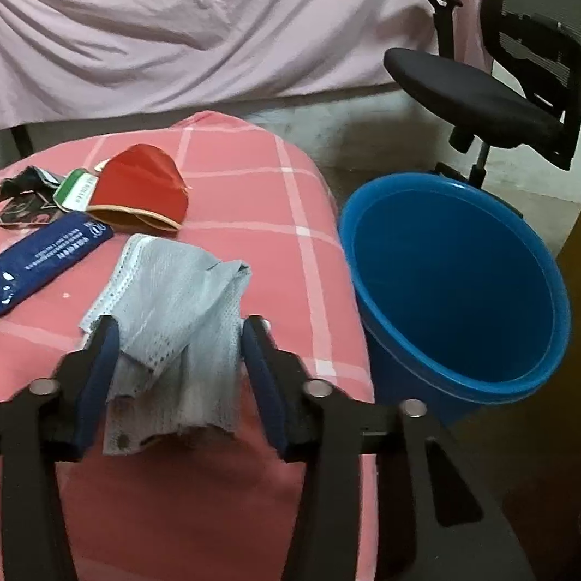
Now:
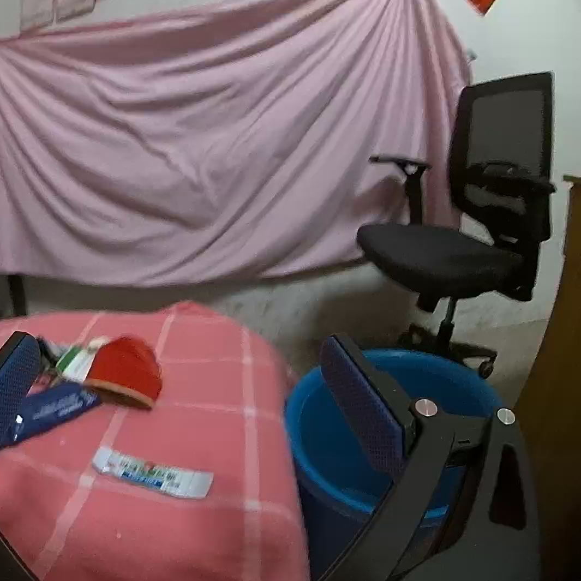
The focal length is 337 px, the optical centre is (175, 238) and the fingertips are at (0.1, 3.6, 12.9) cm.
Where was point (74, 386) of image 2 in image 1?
[77, 218]
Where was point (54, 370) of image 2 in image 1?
[52, 204]
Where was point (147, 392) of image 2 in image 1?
[170, 214]
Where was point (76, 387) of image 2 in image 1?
[79, 218]
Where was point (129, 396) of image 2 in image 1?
[147, 219]
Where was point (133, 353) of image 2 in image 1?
[148, 166]
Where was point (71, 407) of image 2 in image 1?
[75, 244]
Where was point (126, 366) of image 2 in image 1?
[140, 184]
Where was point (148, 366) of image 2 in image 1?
[168, 180]
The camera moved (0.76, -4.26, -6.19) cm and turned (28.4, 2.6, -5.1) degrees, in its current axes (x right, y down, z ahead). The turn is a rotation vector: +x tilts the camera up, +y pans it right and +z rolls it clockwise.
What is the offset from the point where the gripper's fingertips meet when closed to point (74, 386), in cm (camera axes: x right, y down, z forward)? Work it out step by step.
Same point in image 1: (77, 218)
Lens distortion: too large to triangulate
Estimated depth ≈ 26.1 cm
Right of the camera ≈ -8.8 cm
Down from the camera ≈ 12.8 cm
From the fingertips = (right, down, depth) − fingertips = (-8.8, 12.8, 26.1) − (0.1, 3.6, 12.9) = (-8.9, 9.2, 13.2) cm
Between the fingers? no
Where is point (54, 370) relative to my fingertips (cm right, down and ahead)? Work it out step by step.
Same point in image 1: (52, 204)
Lens distortion: too large to triangulate
Estimated depth ≈ 29.5 cm
Right of the camera ≈ -11.9 cm
Down from the camera ≈ 12.9 cm
From the fingertips = (right, down, depth) − fingertips = (-11.9, 12.9, 29.5) − (0.1, 3.6, 12.9) = (-12.0, 9.3, 16.6) cm
Between the fingers? no
